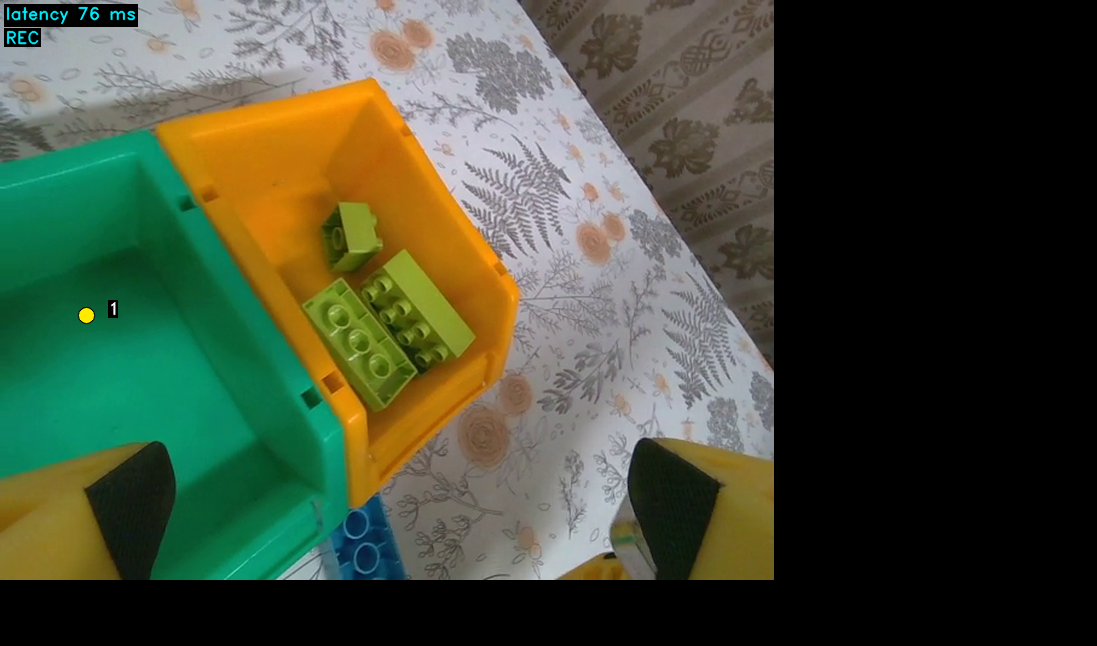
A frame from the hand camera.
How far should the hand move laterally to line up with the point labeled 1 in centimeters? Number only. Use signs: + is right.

-14.5

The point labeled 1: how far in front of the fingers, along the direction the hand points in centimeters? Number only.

12.2

